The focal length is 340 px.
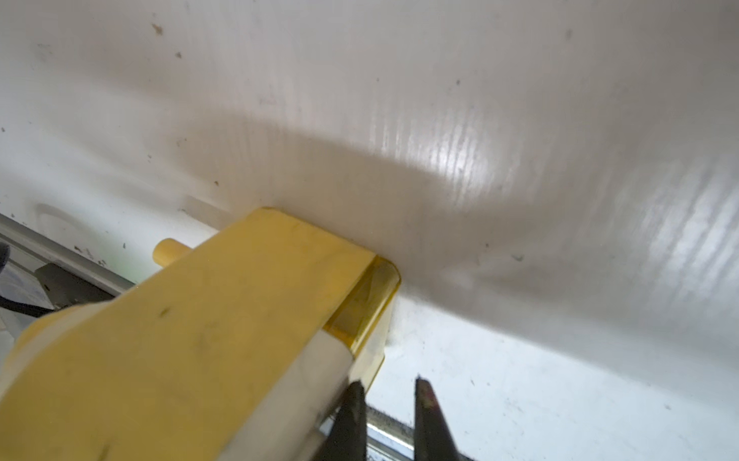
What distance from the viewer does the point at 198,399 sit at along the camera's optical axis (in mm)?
75

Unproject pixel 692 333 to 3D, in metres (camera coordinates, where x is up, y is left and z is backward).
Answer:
(-0.024, -0.082, -0.083)

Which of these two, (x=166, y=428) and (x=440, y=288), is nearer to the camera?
(x=166, y=428)

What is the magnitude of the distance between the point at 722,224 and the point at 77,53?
0.673 ft

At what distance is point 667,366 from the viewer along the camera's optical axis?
0.089 metres

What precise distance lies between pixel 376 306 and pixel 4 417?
8.1 cm

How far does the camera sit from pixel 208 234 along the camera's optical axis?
148 mm

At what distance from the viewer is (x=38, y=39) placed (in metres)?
0.137

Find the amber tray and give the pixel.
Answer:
[369, 312]

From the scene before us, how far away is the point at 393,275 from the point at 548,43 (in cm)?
7.2

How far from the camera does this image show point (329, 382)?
8.1 centimetres

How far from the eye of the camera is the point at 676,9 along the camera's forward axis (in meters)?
0.057

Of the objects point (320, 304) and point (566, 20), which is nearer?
point (566, 20)

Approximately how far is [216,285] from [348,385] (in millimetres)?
44

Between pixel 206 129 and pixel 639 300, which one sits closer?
pixel 639 300

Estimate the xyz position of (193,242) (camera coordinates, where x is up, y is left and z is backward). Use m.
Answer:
(-0.005, 0.079, -0.157)

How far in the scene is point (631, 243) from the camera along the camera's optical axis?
7.9 centimetres

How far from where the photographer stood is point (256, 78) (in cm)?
10.1
